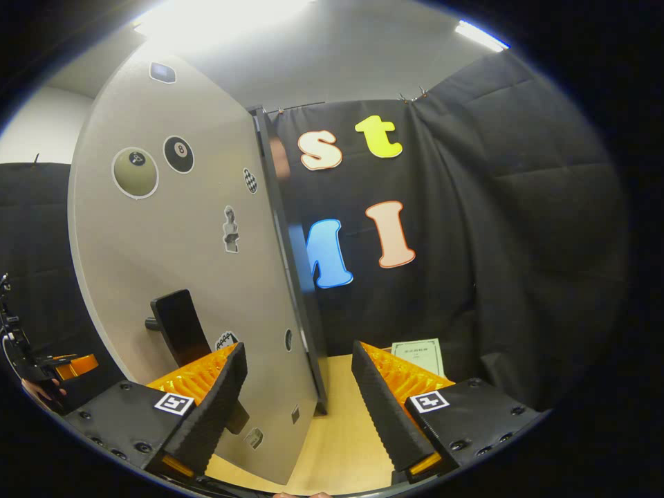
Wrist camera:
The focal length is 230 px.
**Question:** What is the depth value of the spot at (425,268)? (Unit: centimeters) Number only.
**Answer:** 90.3

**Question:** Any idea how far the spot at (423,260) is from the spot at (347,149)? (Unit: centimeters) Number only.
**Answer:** 65.4

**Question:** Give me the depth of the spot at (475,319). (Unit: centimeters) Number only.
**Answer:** 76.8

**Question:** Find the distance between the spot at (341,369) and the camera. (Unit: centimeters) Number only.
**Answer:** 74.6

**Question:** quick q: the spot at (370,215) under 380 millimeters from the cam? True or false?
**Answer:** False.

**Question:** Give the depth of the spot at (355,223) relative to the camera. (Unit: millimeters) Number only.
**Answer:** 905

